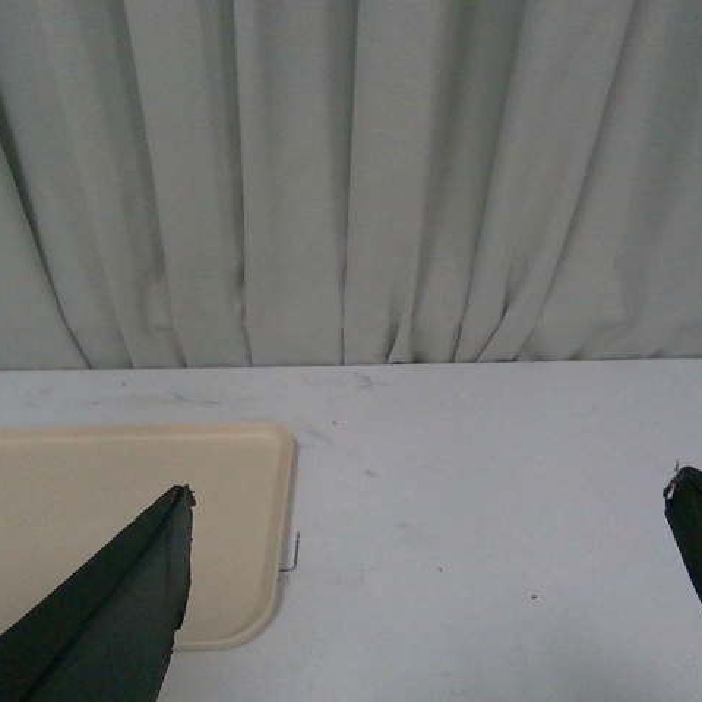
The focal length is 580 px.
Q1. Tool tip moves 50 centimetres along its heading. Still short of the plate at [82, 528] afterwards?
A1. No.

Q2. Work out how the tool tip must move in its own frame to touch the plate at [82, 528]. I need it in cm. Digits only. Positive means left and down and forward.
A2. [22.5, 27.2, 24.8]

